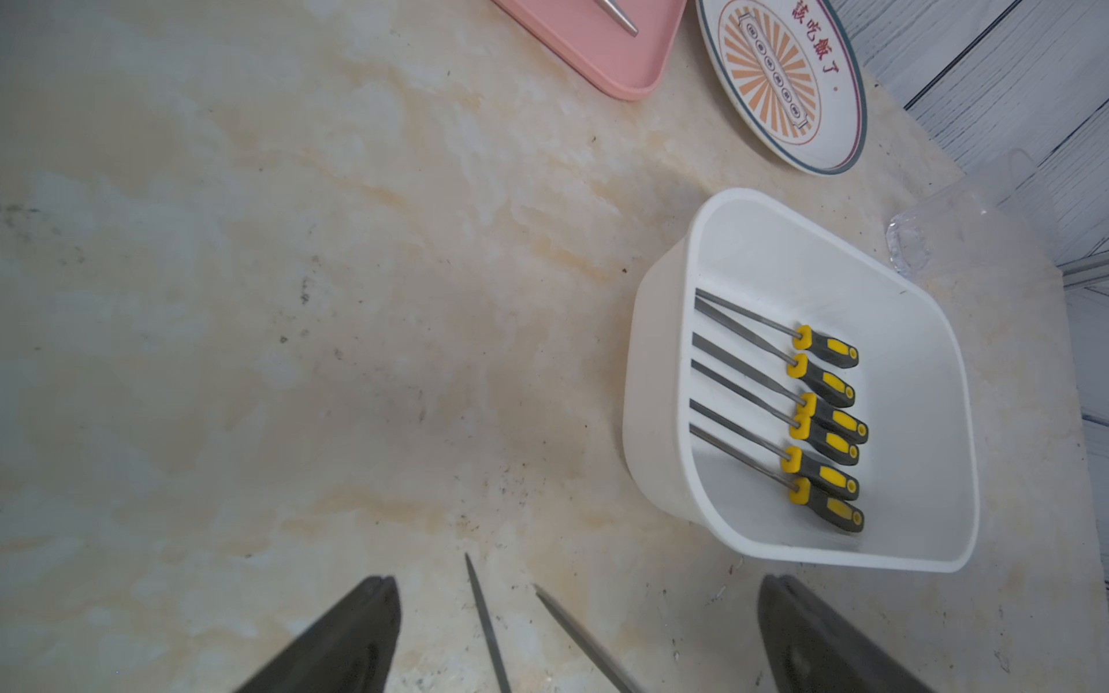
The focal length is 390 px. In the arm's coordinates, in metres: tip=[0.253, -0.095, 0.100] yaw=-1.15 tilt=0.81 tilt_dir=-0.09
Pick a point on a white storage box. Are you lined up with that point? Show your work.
White storage box: at (752, 251)
Where the gripper would land, going straight down: (470, 519)
Offset right in the picture ≈ 0.151 m
Offset up in the picture ≈ 0.137 m
Picture right, in the arm's axes = (cos(yaw), sin(yaw)) = (cos(-1.15), sin(-1.15)) = (0.408, -0.913)
Picture up, in the arm's axes = (-sin(yaw), cos(yaw)) = (0.913, 0.408)
Move = offset right × picture right + offset up × picture up = 0.151 × (0.408, -0.913) + 0.137 × (0.913, 0.408) = (0.187, -0.082) m
Target = tip + move = (0.253, -0.095) + (0.187, -0.082) = (0.440, -0.177) m
Distance to move = √(0.187² + (-0.082)²) = 0.204 m
Lined up (within 0.02 m)? 0.204 ≥ 0.02, so no
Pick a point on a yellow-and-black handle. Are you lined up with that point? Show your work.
Yellow-and-black handle: at (833, 350)
Where the gripper would land, going straight down: (470, 519)
Offset right in the picture ≈ 0.254 m
Offset up in the picture ≈ 0.095 m
Picture right, in the arm's axes = (cos(yaw), sin(yaw)) = (cos(-1.15), sin(-1.15)) = (0.408, -0.913)
Picture up, in the arm's axes = (-sin(yaw), cos(yaw)) = (0.913, 0.408)
Move = offset right × picture right + offset up × picture up = 0.254 × (0.408, -0.913) + 0.095 × (0.913, 0.408) = (0.190, -0.193) m
Target = tip + move = (0.253, -0.095) + (0.190, -0.193) = (0.443, -0.288) m
Distance to move = √(0.190² + (-0.193)²) = 0.271 m
Lined up (within 0.02 m)? 0.271 ≥ 0.02, so no
